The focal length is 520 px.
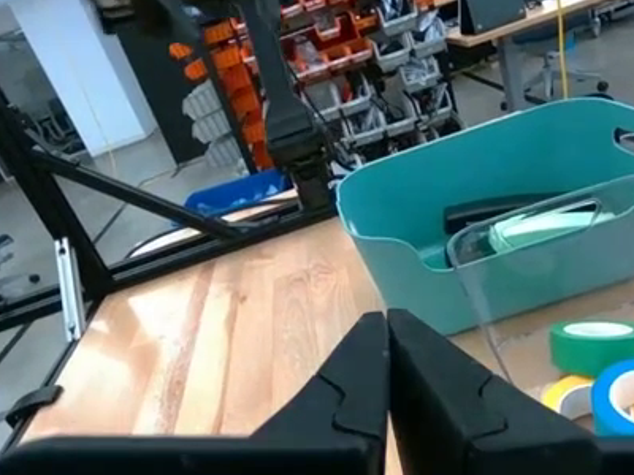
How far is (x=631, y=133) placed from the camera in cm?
45.9

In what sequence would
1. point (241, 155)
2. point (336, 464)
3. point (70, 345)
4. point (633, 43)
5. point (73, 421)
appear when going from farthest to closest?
1. point (633, 43)
2. point (241, 155)
3. point (70, 345)
4. point (73, 421)
5. point (336, 464)

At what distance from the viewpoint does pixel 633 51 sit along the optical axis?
12.531ft

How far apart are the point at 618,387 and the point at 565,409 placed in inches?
1.81

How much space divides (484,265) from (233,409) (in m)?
0.254

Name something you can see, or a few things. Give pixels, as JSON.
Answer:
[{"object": "mint stapler", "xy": [546, 227]}]

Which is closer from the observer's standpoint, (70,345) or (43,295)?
(70,345)

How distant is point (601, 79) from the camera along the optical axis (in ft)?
11.484

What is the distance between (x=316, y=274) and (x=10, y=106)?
459 millimetres

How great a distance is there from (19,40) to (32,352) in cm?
295.1

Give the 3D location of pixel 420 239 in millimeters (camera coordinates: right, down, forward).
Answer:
(118, 3, 578)

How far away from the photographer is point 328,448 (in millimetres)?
34

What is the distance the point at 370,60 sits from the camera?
2305mm

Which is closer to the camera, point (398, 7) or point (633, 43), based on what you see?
point (398, 7)

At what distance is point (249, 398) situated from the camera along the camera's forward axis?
468mm

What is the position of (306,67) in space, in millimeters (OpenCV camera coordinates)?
(-46, -776, 2336)

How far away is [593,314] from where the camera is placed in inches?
16.13

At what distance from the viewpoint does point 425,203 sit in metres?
0.566
